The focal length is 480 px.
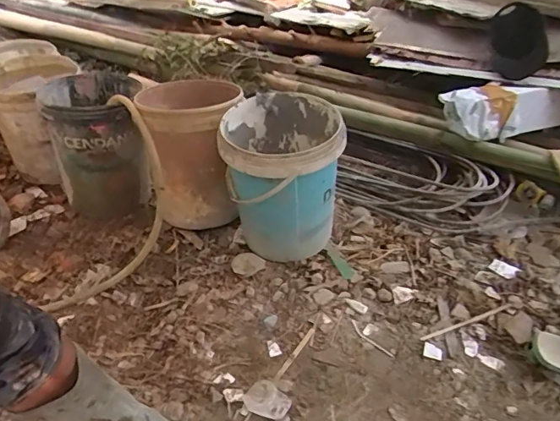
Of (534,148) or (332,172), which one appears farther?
(534,148)

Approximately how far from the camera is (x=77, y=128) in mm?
1320

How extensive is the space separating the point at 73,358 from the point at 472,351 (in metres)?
0.849

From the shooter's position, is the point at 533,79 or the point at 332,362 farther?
the point at 533,79

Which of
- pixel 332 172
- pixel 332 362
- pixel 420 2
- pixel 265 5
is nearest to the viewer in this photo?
pixel 332 362

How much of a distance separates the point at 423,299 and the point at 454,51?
3.486ft

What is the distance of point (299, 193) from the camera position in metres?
1.159

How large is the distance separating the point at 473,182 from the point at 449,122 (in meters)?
0.245

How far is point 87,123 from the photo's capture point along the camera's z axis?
1.322 meters

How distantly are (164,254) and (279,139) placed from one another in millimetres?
464

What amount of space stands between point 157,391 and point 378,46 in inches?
59.98

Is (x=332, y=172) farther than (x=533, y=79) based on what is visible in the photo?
No

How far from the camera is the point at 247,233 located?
4.497 feet

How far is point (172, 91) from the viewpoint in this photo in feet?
4.689

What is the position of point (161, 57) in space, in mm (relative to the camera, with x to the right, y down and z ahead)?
(-533, -684, 2140)

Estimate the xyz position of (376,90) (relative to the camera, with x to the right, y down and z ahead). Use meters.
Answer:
(0.387, -0.478, 1.898)

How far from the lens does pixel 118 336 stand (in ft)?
3.728

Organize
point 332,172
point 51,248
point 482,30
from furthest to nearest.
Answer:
point 482,30, point 51,248, point 332,172

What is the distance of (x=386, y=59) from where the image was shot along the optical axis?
1.840m

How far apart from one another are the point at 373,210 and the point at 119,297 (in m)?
0.768

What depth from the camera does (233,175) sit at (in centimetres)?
120.3

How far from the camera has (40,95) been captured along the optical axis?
1405mm

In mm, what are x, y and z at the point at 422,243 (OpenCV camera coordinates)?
(410, 96, 1361)
